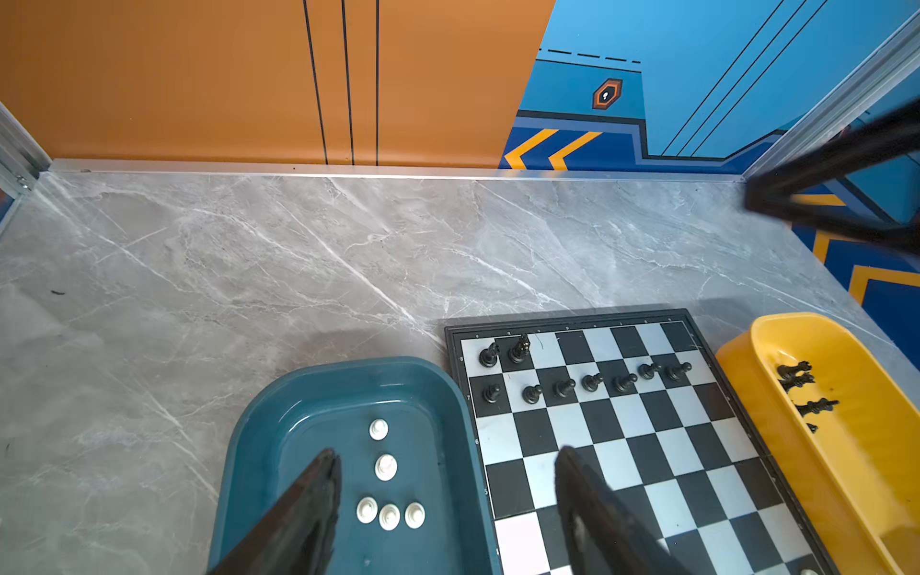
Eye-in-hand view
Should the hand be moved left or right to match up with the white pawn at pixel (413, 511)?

left

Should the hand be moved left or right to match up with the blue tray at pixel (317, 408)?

left

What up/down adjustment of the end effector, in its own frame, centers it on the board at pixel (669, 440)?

18.3 centimeters down

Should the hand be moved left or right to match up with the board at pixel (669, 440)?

right

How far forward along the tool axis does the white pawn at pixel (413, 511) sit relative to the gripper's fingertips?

~9.2 centimeters

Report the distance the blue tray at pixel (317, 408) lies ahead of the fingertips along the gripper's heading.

~14.5 centimeters

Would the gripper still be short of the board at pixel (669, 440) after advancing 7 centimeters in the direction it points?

yep

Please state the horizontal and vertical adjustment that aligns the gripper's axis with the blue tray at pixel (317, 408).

11.1 centimeters left; 13.0 centimeters down

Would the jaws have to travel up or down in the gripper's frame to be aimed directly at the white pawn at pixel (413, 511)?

down

